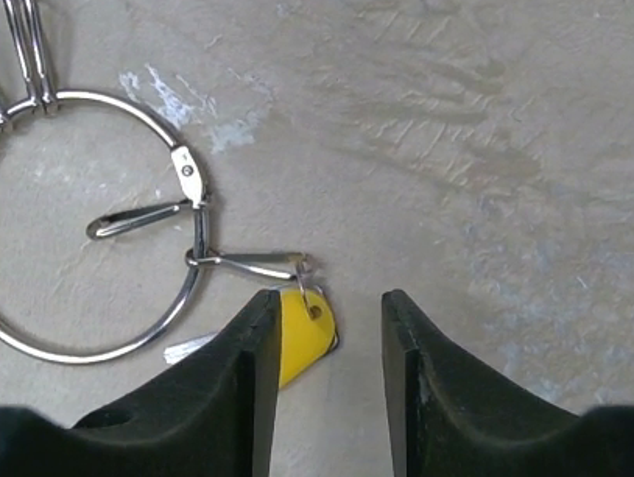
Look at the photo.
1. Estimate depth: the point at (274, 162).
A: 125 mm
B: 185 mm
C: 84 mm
B
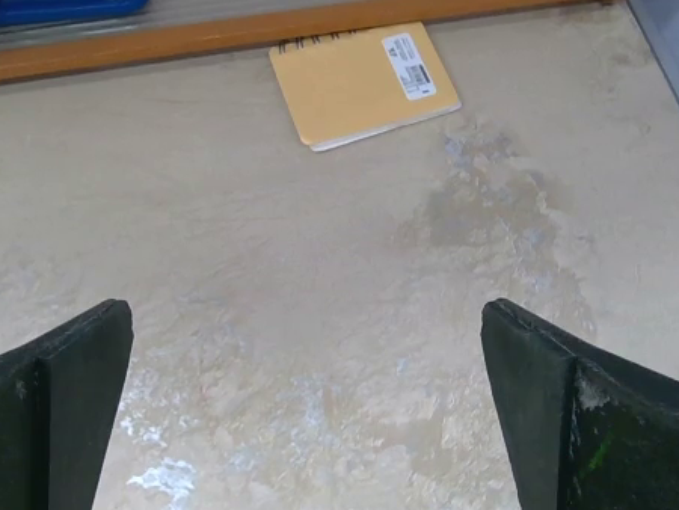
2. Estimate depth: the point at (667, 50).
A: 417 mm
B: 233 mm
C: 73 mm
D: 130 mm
A
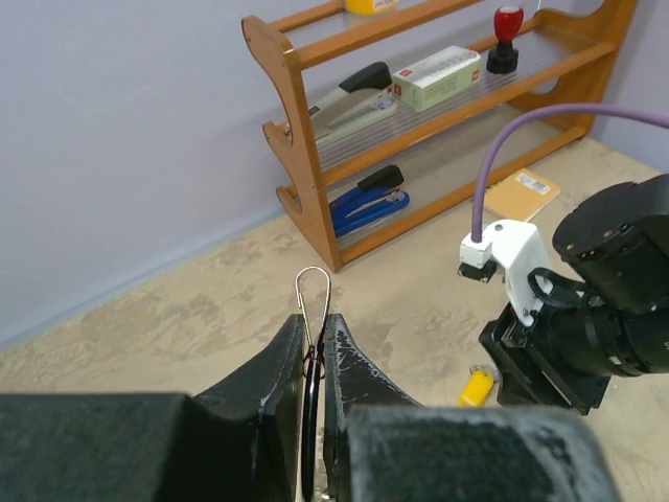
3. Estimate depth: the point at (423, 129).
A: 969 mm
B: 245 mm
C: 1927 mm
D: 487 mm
D
